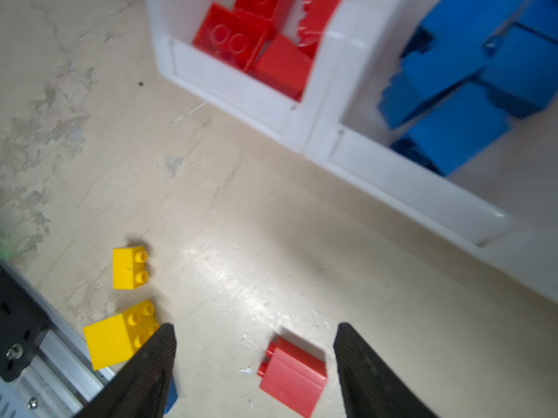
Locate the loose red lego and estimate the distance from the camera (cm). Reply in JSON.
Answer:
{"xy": [292, 374], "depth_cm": 16.5}

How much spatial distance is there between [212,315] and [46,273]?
0.576 feet

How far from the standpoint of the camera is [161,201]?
195mm

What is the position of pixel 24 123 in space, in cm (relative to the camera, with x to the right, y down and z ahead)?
(-26.1, -8.2, 21.4)

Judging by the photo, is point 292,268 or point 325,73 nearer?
point 325,73

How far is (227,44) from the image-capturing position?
0.541 feet

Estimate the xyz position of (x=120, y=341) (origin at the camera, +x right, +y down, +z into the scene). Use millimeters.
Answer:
(-118, 92, 164)

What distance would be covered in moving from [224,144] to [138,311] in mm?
144

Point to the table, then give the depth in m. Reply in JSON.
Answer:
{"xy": [214, 217], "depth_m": 0.189}

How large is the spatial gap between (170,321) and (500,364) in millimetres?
233

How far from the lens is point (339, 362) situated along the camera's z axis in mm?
94

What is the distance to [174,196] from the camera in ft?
0.634

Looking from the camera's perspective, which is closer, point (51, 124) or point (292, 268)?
point (292, 268)

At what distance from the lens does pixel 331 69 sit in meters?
0.109

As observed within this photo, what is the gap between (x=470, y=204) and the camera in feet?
0.414

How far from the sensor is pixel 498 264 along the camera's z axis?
0.444ft

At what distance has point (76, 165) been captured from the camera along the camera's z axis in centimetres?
20.6

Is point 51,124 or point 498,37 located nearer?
point 498,37

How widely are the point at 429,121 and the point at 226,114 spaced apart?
138mm
